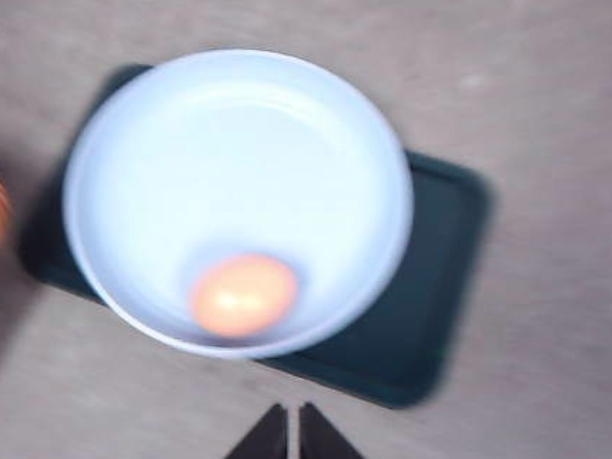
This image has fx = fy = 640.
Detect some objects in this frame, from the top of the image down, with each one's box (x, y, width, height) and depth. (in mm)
- white plate: [64, 50, 348, 308], 419 mm
- dark green tray: [20, 66, 471, 342], 388 mm

